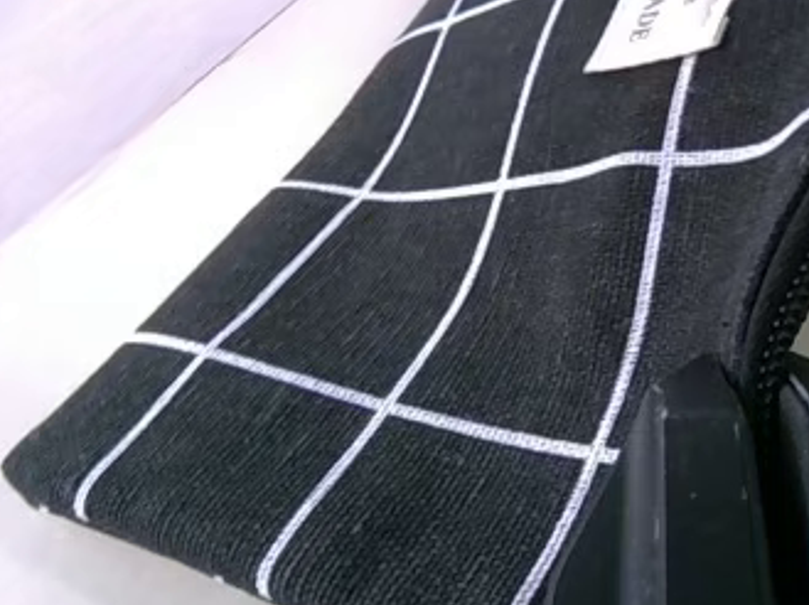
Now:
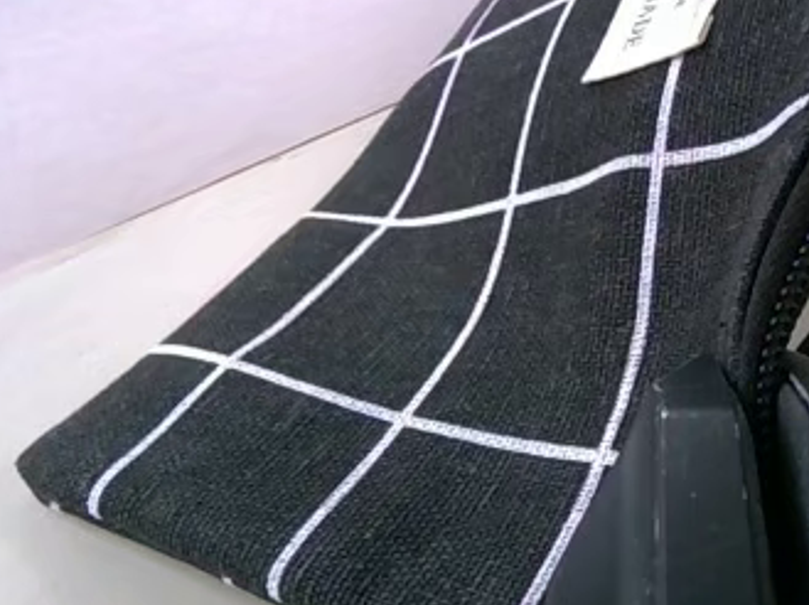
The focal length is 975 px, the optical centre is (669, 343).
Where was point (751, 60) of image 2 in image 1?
moved
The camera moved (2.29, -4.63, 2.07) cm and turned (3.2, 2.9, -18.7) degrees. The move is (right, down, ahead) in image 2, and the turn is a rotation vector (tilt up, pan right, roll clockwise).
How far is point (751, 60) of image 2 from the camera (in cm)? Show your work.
Match in image 1: it moved, so can't triangulate
Depth ≈ 12.7 cm
